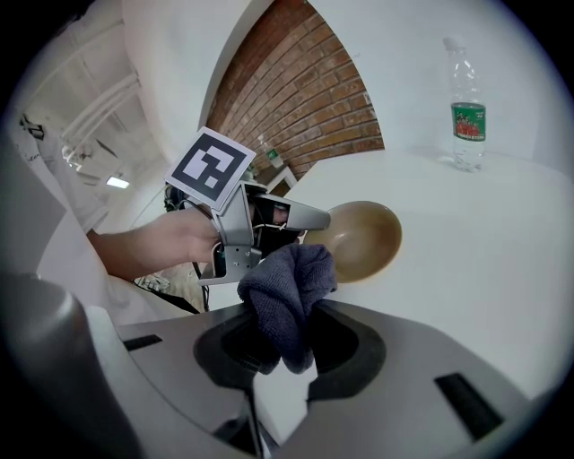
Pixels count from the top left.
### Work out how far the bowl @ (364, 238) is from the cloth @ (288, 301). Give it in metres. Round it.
0.12 m

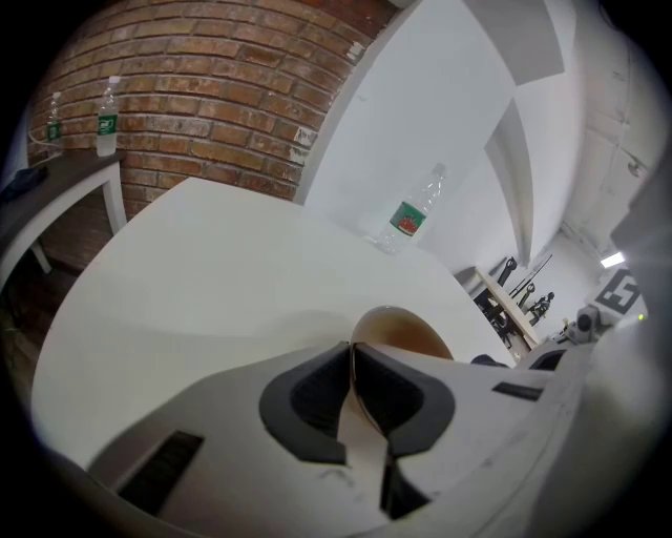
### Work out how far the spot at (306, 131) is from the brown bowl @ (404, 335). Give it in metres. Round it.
0.52 m

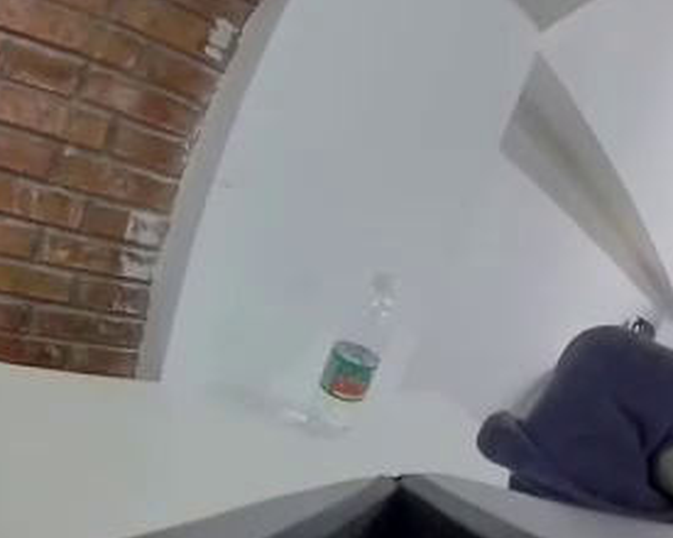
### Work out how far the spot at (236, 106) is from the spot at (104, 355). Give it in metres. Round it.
0.45 m

